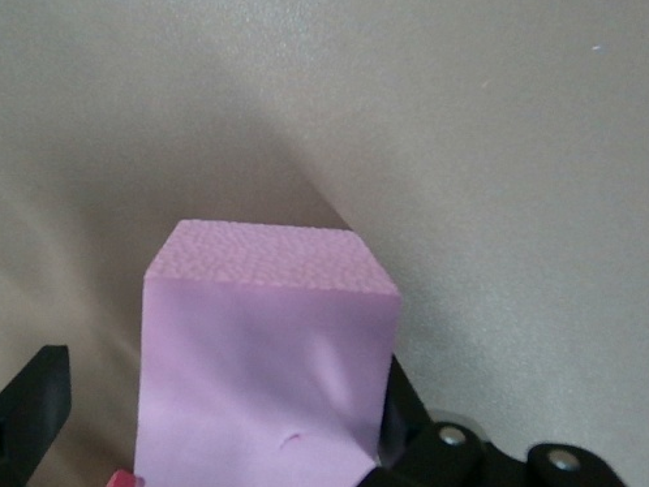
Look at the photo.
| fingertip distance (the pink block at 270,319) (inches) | 2 |
